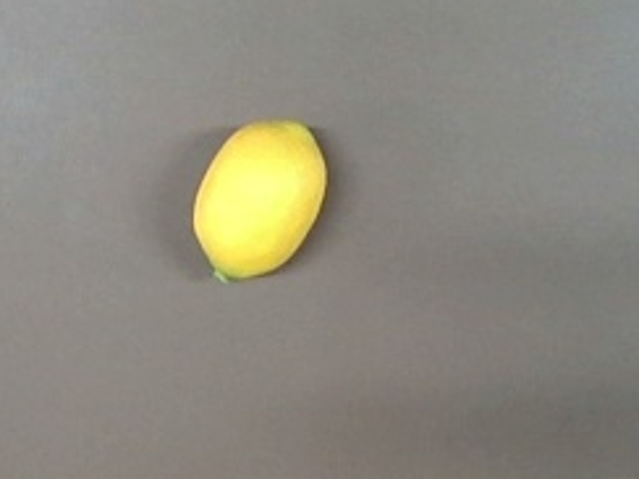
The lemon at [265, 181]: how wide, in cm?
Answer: about 6.2 centimetres
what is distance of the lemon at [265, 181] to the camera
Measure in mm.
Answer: about 519 millimetres
